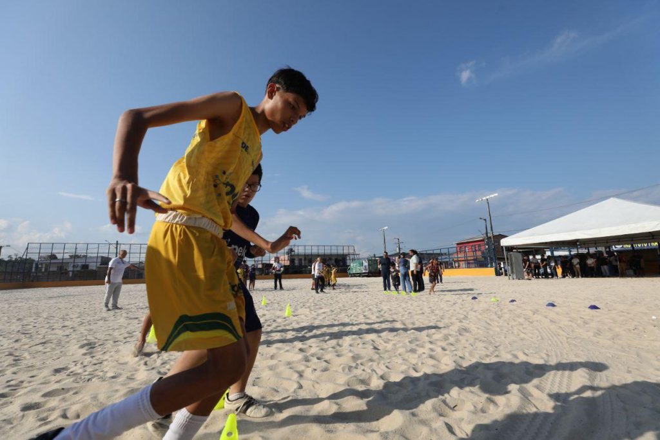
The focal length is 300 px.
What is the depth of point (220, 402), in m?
2.24
